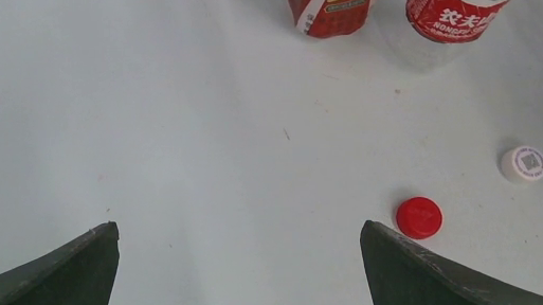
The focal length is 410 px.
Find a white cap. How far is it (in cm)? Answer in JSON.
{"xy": [522, 164], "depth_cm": 32.2}
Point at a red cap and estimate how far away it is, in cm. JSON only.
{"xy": [418, 215], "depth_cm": 30.7}
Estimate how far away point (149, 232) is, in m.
0.308
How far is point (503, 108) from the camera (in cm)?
34.7
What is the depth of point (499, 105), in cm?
34.8
